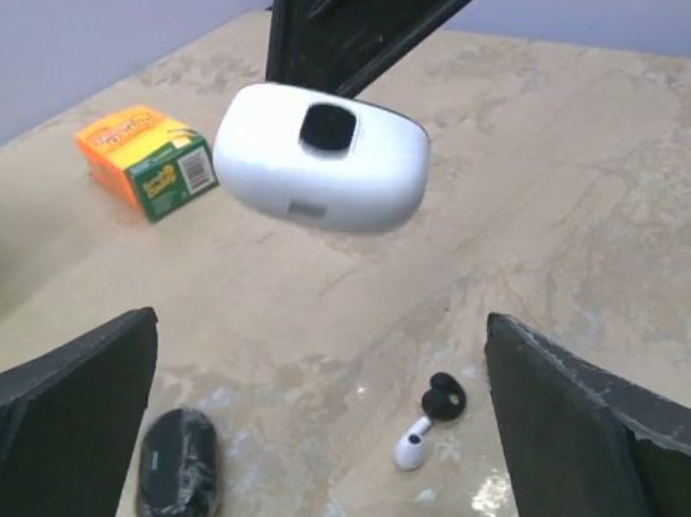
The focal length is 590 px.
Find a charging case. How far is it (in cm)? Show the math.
Location: (309, 158)
Edges: (217, 136), (424, 185)
Size in pixels = √((424 - 217)² + (185 - 136)²) = 213 px
Physical size ≈ 4.9 cm
Depth = focal length × physical size / size in pixels = 590 × 4.9 / 213 = 13.6 cm
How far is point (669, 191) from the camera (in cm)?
42.4
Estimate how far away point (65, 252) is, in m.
0.468
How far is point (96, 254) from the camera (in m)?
0.460
